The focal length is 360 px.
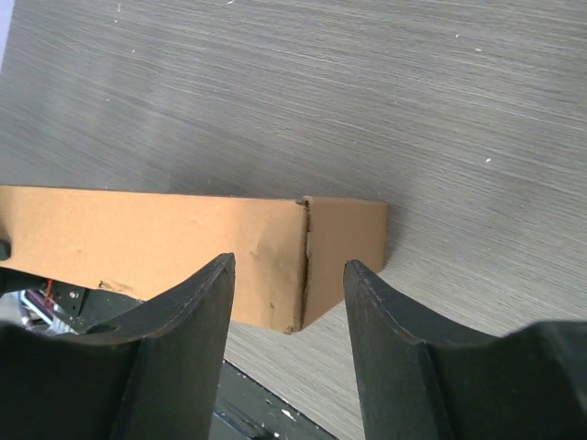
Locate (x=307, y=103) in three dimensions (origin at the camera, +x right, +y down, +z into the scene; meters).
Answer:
(0.013, -0.115, 0.354)

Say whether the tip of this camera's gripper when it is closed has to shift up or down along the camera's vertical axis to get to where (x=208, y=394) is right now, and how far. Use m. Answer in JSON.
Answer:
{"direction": "down", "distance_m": 0.032}

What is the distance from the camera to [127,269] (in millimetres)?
208

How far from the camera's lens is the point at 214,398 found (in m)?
0.111

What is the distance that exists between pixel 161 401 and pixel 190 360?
16 mm

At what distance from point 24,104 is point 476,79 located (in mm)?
630

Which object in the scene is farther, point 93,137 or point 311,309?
point 93,137

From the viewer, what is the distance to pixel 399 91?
1.040ft

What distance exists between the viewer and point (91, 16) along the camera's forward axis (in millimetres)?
486

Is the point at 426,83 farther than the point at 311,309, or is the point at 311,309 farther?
the point at 426,83

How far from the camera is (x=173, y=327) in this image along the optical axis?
0.241ft

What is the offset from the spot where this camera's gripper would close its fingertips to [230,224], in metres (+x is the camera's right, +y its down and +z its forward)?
(-0.028, -0.016, 0.022)

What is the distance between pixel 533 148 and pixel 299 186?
0.199m

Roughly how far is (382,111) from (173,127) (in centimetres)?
24.6

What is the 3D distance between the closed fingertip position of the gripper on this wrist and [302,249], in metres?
0.009

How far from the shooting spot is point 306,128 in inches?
13.95

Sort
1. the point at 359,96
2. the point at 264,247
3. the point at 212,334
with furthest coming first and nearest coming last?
the point at 359,96 → the point at 264,247 → the point at 212,334

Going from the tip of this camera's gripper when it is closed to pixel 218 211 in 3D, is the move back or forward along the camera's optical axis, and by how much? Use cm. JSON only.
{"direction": "forward", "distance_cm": 2.6}

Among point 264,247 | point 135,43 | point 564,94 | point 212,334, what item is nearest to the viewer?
point 212,334

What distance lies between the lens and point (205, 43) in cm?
40.5

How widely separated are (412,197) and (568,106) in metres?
0.130

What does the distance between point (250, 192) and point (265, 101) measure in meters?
0.096

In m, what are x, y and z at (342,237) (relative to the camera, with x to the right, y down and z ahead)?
(0.026, 0.010, 0.200)

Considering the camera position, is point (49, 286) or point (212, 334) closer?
point (212, 334)

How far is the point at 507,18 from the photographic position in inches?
11.08

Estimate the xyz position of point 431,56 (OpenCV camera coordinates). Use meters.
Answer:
(0.117, -0.140, 0.305)

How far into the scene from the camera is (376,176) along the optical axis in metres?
0.326
